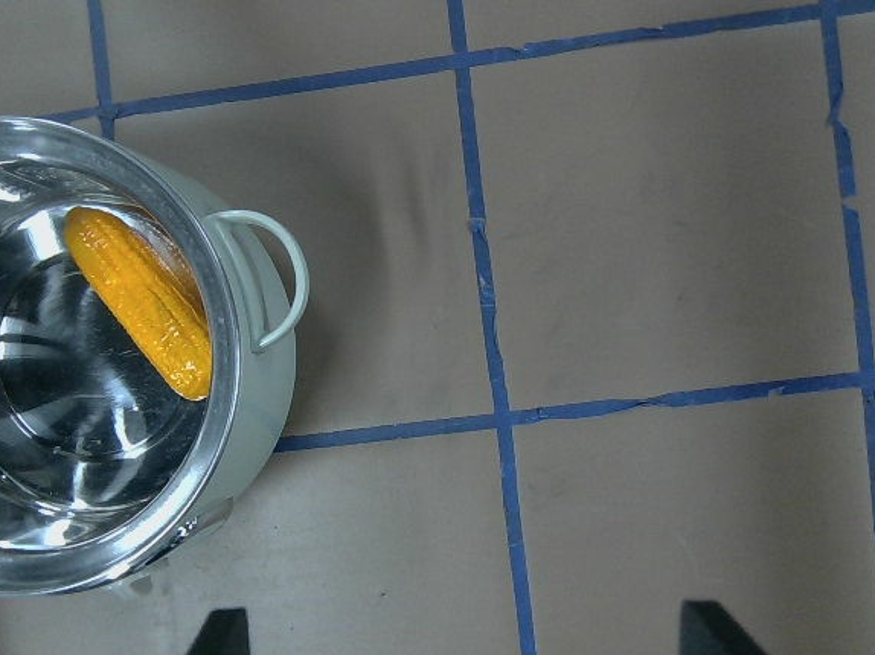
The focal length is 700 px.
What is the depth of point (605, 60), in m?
0.457
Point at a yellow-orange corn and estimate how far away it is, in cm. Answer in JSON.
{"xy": [142, 299], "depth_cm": 40.4}
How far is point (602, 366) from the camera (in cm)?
46.4
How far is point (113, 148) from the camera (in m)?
0.345
